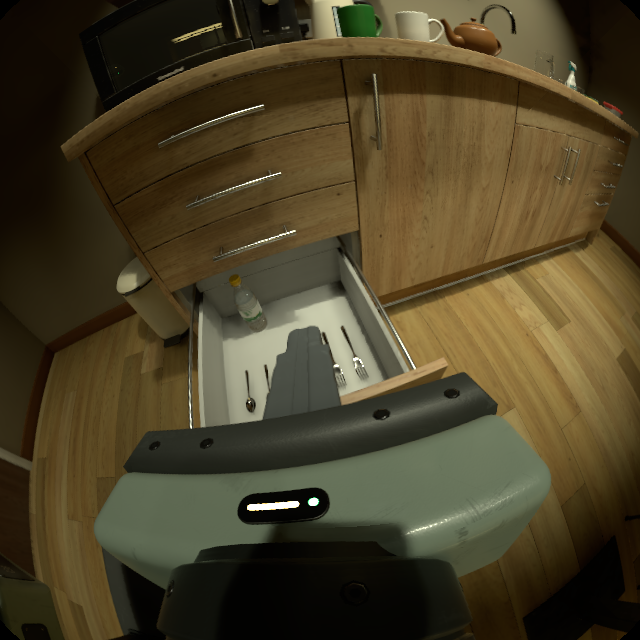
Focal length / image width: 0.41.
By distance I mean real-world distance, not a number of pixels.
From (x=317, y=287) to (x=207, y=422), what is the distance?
0.570 metres

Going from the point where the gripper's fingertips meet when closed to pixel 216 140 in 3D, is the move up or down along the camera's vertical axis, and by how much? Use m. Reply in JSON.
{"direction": "up", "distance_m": 0.362}

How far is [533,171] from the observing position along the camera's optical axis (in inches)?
23.84

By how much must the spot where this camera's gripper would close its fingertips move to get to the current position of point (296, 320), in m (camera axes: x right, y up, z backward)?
(-0.066, 0.015, -0.651)

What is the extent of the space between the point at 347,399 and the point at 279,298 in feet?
1.873

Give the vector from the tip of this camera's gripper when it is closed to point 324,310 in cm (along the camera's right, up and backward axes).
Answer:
(2.3, 4.7, -65.9)

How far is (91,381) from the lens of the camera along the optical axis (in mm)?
1041

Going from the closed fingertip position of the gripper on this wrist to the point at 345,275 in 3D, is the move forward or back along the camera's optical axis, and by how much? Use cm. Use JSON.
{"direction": "forward", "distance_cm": 63.1}

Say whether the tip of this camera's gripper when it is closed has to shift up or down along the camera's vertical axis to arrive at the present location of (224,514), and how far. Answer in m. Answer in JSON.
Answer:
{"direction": "down", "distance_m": 0.024}

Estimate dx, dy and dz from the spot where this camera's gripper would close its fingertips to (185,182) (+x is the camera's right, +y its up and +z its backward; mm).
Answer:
(-267, 298, -258)

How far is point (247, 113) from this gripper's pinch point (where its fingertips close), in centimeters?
42.5

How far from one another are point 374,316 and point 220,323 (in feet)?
1.736

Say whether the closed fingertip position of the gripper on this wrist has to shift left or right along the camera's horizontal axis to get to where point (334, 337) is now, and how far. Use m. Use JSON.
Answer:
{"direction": "right", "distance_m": 0.052}

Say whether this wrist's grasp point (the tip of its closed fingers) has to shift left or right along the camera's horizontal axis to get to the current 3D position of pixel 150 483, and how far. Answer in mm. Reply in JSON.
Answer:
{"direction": "left", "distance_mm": 36}

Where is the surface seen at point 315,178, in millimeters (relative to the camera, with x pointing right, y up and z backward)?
(-10, 311, -524)

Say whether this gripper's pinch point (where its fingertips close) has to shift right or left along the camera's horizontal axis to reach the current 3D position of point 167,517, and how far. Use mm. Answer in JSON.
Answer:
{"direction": "left", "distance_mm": 25}

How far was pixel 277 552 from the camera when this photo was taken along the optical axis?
29 millimetres

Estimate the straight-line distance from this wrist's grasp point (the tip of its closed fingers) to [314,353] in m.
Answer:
0.049

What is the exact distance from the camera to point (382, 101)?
1.347ft

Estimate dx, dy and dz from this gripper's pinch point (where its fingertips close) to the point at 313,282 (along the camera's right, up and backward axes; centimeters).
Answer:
(-1.3, 14.4, -70.6)
